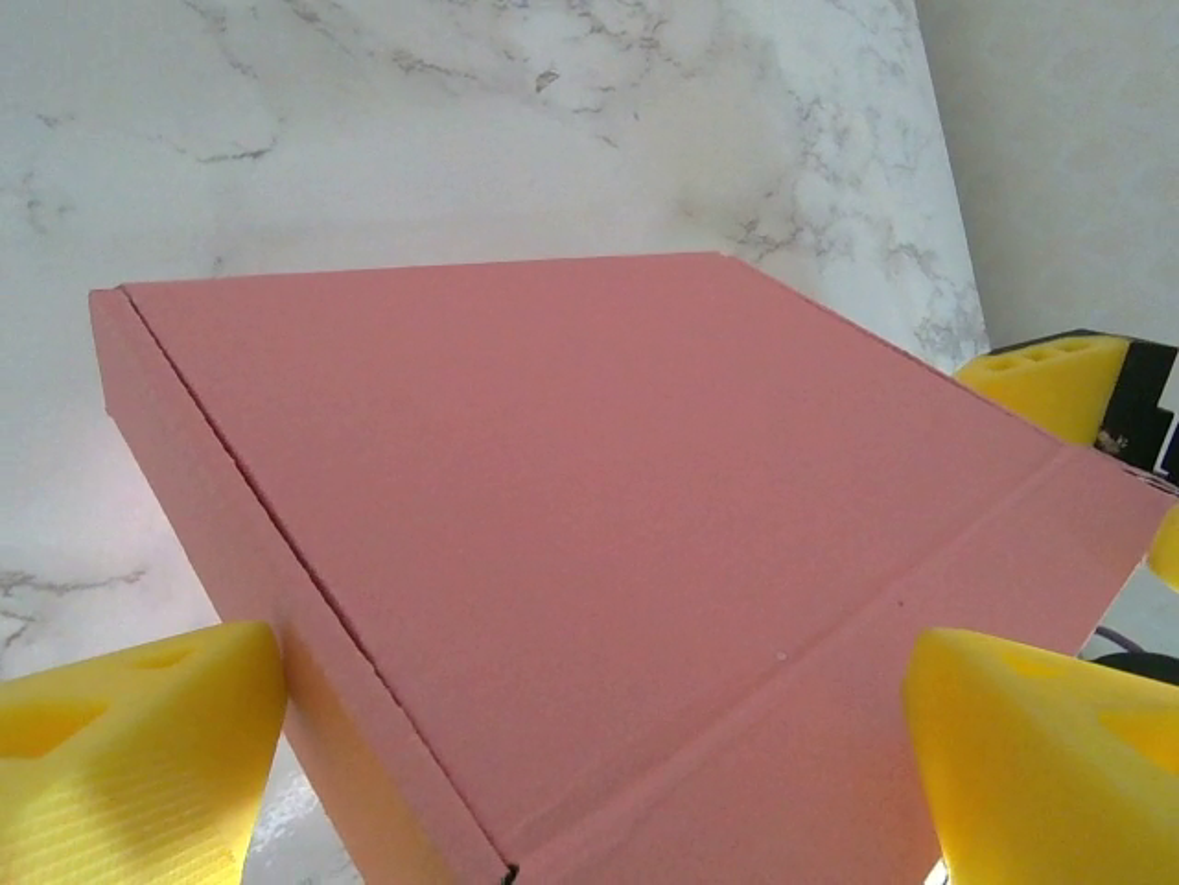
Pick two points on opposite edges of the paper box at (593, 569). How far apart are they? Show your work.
Real size ~ 17.7 cm
Endpoints: (196, 569), (1132, 569)
Size in the image = 1132 - 196 = 936 px
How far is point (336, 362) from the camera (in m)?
0.129
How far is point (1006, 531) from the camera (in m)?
0.144
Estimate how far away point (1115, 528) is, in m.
0.159
